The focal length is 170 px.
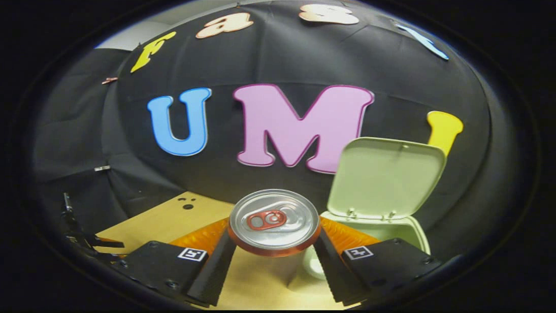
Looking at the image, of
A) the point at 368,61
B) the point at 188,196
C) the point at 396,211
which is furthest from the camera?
the point at 188,196

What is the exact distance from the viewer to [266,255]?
0.259 feet

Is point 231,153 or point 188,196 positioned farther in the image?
point 188,196

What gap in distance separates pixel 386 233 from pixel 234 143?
497 mm

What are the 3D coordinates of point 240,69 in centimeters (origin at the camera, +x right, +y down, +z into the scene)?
(-10.3, -28.0, 38.2)

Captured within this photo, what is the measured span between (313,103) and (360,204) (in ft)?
0.93

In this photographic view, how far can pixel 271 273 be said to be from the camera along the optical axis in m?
0.35

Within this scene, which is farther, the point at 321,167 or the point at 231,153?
the point at 231,153

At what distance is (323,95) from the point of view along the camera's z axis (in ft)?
1.18

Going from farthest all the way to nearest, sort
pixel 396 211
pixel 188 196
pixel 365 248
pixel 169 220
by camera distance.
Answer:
1. pixel 188 196
2. pixel 169 220
3. pixel 396 211
4. pixel 365 248

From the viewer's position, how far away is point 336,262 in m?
0.07

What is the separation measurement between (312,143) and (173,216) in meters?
0.70

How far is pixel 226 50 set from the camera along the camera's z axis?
0.36 meters

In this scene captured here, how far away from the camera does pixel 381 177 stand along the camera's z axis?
0.740 ft

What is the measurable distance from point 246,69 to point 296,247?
461 mm

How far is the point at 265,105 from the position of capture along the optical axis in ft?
1.32

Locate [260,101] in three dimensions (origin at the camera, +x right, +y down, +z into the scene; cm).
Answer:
(-4.6, -16.7, 40.2)

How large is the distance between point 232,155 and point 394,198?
18.50 inches

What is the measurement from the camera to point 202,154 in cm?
54.3

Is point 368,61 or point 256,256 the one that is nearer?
point 368,61

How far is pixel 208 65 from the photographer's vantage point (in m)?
0.39

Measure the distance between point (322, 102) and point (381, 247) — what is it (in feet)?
1.22

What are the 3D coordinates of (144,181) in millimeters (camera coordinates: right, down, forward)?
(-710, 146, 623)
